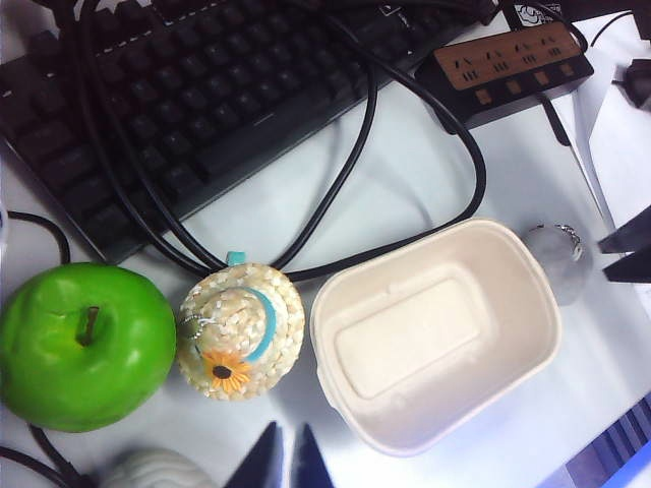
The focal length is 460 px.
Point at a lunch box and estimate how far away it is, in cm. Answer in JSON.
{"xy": [407, 341], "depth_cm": 33.6}
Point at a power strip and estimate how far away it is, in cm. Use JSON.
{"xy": [504, 61], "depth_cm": 43.8}
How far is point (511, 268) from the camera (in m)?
0.347
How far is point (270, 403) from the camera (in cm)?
29.0
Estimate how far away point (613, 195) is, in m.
0.477
